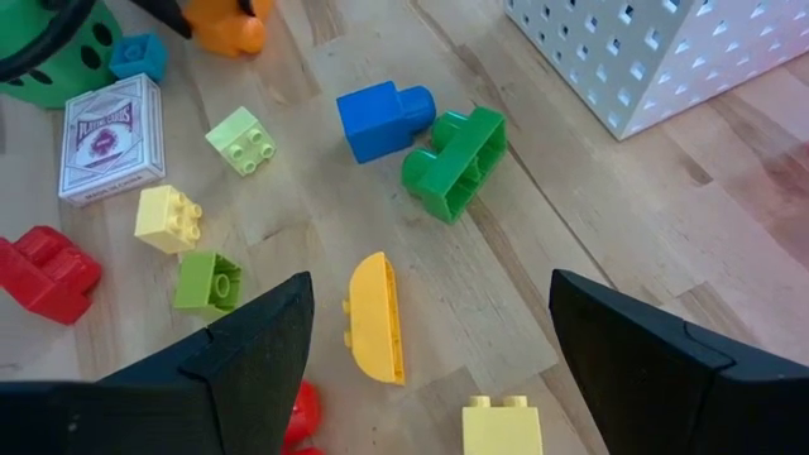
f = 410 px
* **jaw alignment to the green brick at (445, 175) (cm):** right 1.2 and up 0.2
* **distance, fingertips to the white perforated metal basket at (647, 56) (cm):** 17.3
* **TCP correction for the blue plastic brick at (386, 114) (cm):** left 2.2 and up 3.1
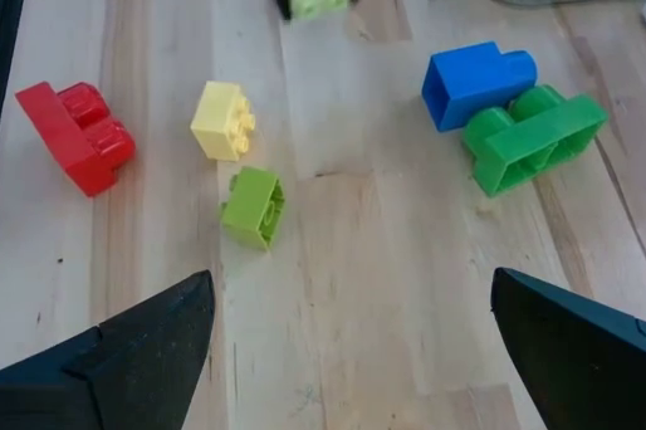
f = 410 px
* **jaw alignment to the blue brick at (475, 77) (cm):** right 7.0 and up 5.2
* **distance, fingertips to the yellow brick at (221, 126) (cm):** 14.3
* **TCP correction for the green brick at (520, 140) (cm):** right 8.7 and up 2.3
